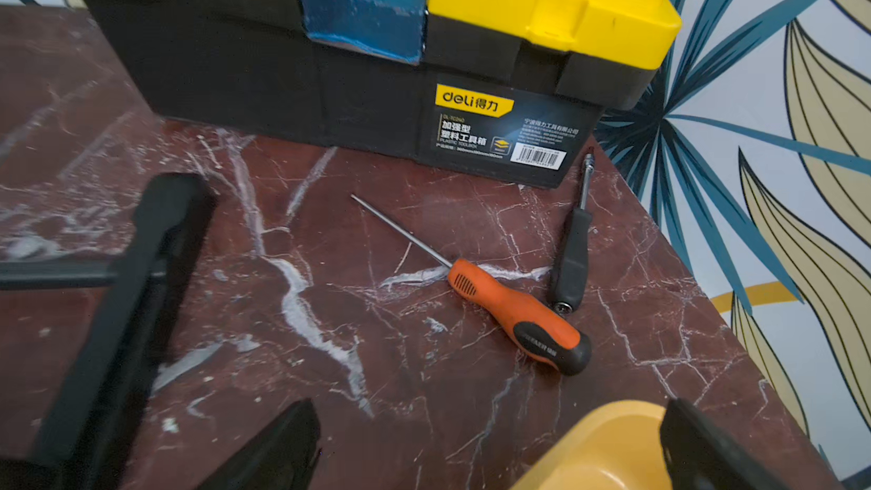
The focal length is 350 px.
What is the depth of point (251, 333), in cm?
20.3
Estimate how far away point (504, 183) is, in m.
0.32
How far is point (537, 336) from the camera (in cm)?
21.5
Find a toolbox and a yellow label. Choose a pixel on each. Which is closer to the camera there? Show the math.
Toolbox: at (441, 35), depth ≈ 20.3 cm
Yellow label: at (459, 98), depth ≈ 24.7 cm
Compare the depths: 20.3 < 24.7
Closer to the camera: toolbox
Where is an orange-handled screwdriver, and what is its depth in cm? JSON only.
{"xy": [536, 329], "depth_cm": 21.5}
